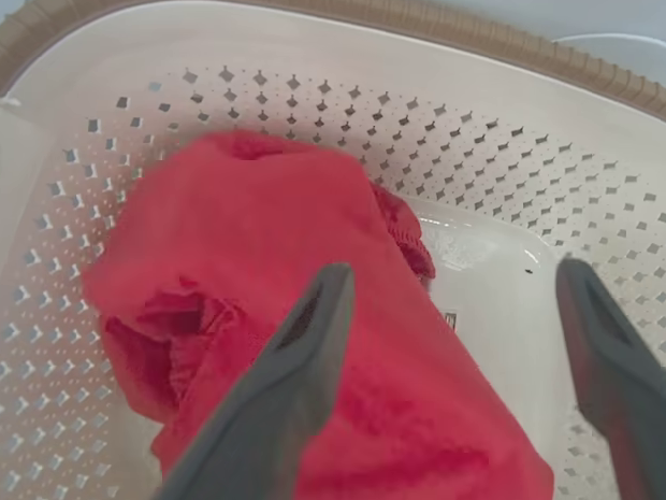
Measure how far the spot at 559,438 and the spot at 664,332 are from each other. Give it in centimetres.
Estimated: 8.2 cm.
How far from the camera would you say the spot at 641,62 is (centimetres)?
Its depth is about 22.5 cm.
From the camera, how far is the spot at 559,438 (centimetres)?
24.3 cm or so.
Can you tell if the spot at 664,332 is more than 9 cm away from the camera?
yes
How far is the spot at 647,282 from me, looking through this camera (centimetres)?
Somewhere near 20.1 cm.
